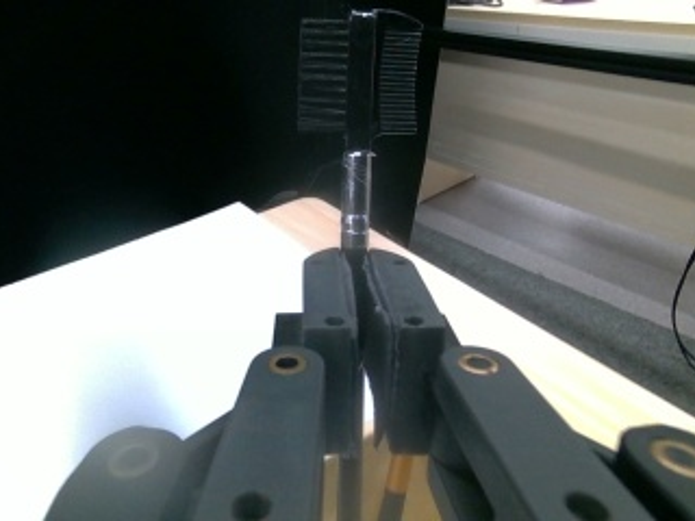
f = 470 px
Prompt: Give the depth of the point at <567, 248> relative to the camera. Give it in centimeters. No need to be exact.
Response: 165

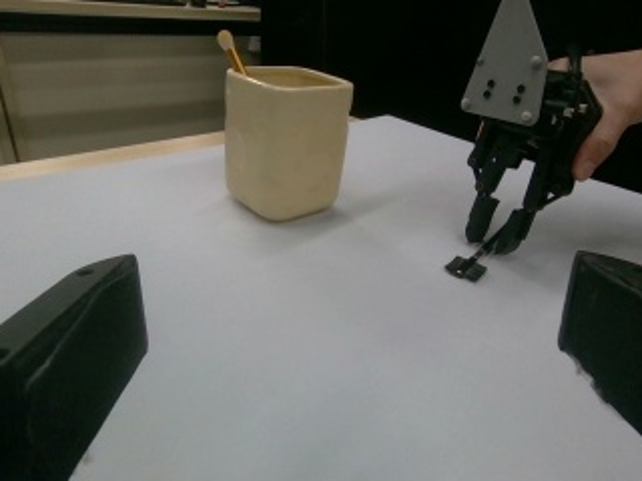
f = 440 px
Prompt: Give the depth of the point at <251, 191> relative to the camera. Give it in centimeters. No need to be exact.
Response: 35

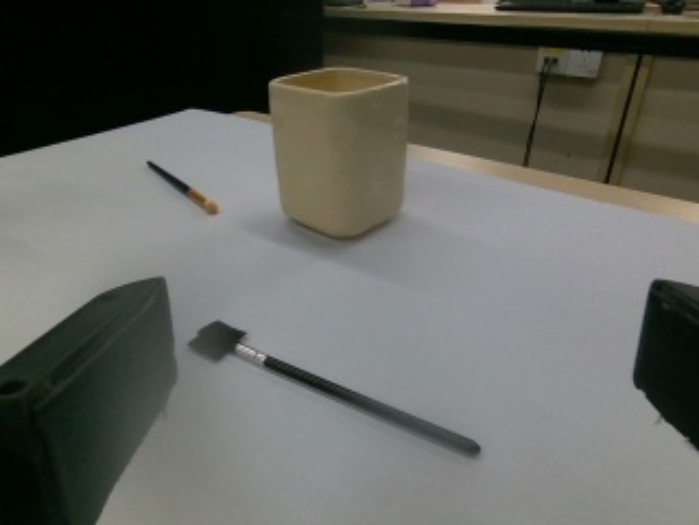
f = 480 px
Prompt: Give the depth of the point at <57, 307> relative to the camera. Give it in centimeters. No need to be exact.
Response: 30

